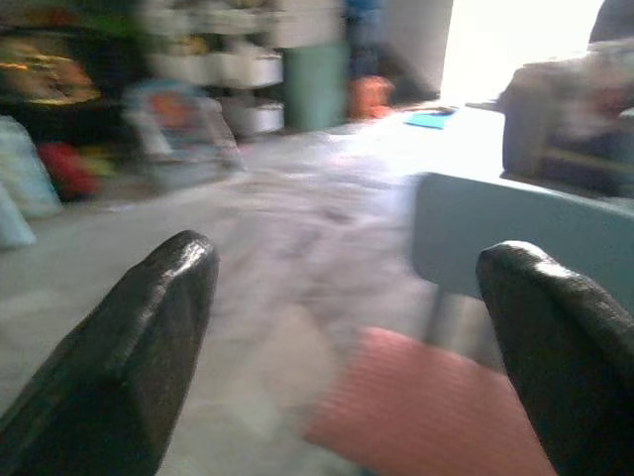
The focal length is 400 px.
<question>What depth does the camera see the point at (400,429) at?</question>
<answer>57.5 cm.</answer>
<question>If you measured straight from the point at (400,429) to the point at (492,182) with a ruler, what would you get?</question>
<answer>38.5 cm.</answer>
<question>What's the depth of the point at (300,462) in this frame?</question>
<answer>89.4 cm.</answer>
<question>How far off is the point at (595,342) from whoever took this picture?</question>
<answer>6.4 cm.</answer>
<question>6 cm — is the point at (196,274) closer than that to the camera?</question>
<answer>No.</answer>
